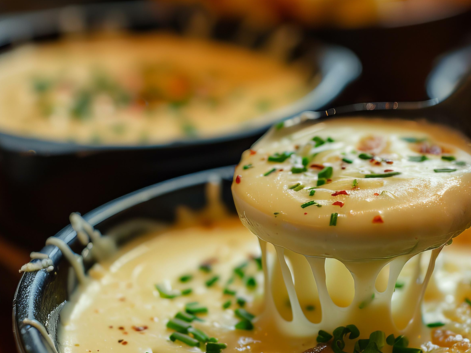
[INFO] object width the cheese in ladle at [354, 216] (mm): 60
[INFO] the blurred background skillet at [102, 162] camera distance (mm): 348
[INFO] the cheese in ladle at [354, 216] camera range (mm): 251
